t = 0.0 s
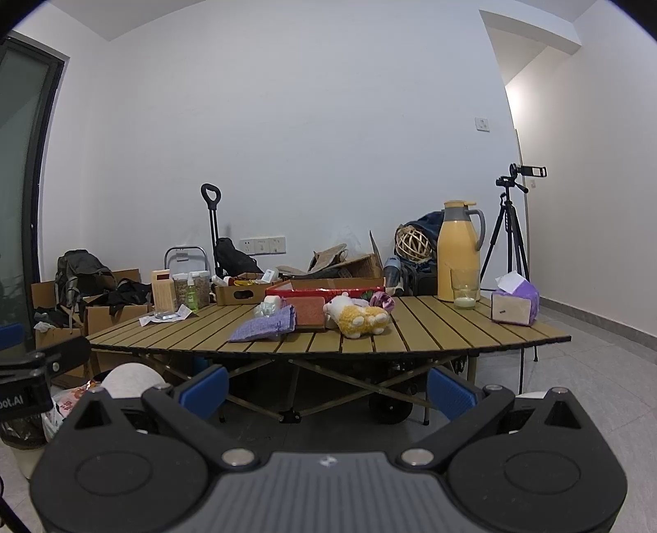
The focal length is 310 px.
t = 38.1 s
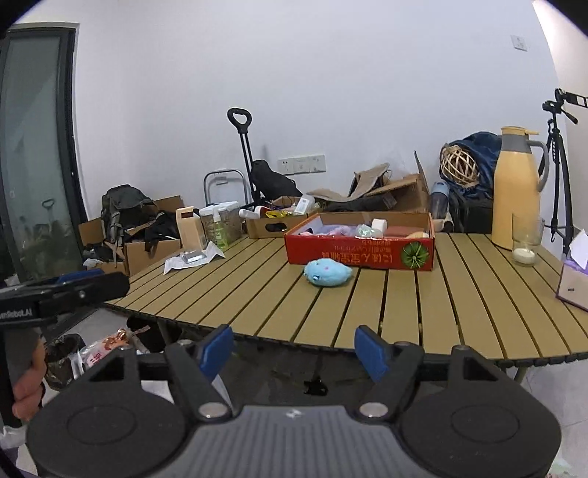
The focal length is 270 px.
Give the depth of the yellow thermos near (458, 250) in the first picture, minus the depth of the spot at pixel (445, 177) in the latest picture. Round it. -18 cm
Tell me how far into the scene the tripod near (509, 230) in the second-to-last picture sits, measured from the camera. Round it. ~122 cm
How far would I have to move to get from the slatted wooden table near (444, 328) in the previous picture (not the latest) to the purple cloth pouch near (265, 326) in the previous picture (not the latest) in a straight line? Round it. ~37 cm
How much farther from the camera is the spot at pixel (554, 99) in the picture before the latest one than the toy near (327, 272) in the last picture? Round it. 126 cm
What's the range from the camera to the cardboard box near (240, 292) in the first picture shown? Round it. ~101 cm
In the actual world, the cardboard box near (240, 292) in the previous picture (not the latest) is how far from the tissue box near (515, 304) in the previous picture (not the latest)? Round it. ~83 cm
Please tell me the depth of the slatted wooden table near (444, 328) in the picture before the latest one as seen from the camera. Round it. ~61 cm
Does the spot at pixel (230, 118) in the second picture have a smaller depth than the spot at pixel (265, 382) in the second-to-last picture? no
